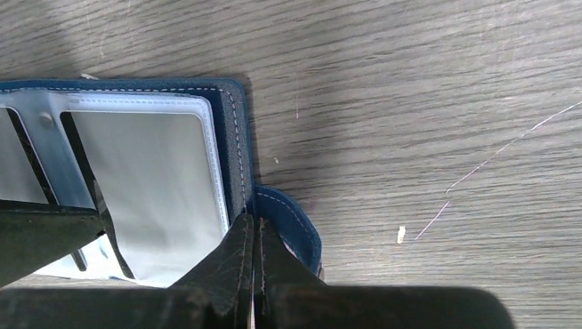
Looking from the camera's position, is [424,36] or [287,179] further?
[287,179]

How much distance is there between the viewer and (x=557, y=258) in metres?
0.140

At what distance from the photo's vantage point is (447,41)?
11.0 centimetres

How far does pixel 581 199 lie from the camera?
0.127m

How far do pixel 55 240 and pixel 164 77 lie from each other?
3.12 inches

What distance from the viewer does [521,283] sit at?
0.487 ft

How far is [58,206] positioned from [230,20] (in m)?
0.098

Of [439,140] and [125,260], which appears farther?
[125,260]

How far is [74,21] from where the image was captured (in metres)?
0.122

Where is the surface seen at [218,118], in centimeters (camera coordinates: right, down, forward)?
(-2.4, -1.5, 12.5)

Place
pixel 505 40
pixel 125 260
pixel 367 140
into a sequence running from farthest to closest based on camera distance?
pixel 125 260 → pixel 367 140 → pixel 505 40

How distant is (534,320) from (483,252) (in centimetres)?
4.3

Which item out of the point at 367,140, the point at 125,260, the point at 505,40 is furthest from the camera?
the point at 125,260

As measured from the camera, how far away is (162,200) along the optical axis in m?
0.142

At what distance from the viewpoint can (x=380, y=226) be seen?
0.475 ft

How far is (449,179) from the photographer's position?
0.131m

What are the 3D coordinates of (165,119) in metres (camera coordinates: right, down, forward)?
(-0.042, -0.015, 0.125)

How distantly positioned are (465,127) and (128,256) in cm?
14.0

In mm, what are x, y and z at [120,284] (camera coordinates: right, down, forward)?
(-83, 58, 178)

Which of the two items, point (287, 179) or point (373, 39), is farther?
point (287, 179)

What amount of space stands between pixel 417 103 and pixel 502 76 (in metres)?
0.023

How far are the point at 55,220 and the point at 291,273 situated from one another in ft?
0.338

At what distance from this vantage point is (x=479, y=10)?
105mm
